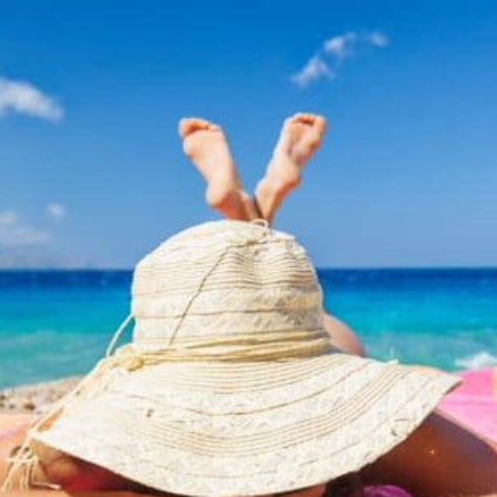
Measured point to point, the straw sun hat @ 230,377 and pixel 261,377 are 23 millimeters apart.
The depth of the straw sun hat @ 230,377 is 933 millimeters.
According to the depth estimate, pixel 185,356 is 953 millimeters from the camera.
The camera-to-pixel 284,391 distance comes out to 929 millimeters.
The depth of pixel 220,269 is 947 millimeters.
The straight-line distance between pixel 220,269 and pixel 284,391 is 102 millimeters.
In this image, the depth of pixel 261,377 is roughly 935 millimeters.
